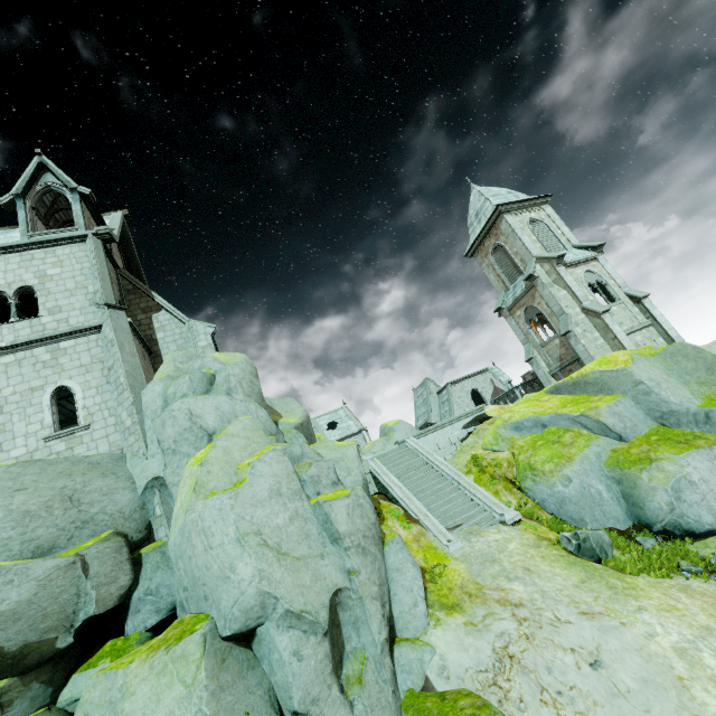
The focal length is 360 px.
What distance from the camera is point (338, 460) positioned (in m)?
13.4

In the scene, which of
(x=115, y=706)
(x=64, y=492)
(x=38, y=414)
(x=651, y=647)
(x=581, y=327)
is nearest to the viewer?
(x=115, y=706)

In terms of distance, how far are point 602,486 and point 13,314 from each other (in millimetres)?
24837

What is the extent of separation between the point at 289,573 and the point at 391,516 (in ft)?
24.4

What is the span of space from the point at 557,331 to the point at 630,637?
67.7 feet

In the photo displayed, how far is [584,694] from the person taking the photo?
25.0ft

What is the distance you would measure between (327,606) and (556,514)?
11.1 metres

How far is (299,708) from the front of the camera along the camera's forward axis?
679 centimetres

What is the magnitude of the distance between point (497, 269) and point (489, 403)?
19.6 metres

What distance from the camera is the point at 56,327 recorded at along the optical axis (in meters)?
15.0

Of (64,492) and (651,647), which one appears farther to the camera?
(64,492)

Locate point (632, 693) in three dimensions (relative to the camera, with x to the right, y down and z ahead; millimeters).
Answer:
(5673, 6921, 7395)

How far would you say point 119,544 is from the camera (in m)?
10.1

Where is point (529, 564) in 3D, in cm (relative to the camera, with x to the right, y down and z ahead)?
(538, 646, 1121)

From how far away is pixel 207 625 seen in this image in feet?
23.6

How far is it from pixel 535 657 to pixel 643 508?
26.0ft

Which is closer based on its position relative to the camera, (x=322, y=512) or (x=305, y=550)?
(x=305, y=550)

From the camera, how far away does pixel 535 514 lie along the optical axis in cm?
1385

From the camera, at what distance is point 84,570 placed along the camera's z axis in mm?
9070

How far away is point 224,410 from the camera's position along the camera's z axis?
12.5m

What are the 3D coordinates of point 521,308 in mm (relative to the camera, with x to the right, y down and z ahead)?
(12804, -3889, 27969)

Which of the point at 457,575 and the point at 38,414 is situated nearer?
the point at 457,575

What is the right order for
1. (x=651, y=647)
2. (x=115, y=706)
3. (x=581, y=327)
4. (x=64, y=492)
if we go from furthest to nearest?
(x=581, y=327) → (x=64, y=492) → (x=651, y=647) → (x=115, y=706)
